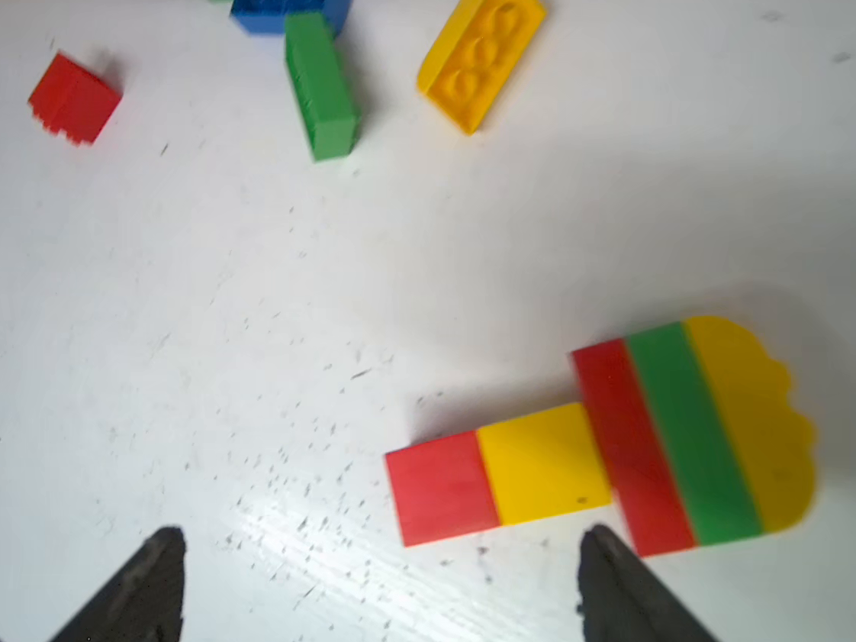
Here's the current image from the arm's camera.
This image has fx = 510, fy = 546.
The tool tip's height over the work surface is thirteen centimetres.
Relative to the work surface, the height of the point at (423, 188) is zero centimetres.
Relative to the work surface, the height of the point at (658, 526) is three centimetres.
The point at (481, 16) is three centimetres above the work surface.
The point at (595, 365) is three centimetres above the work surface.
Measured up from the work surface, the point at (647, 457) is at three centimetres.
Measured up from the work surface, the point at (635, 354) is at three centimetres.
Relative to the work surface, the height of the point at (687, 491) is three centimetres.
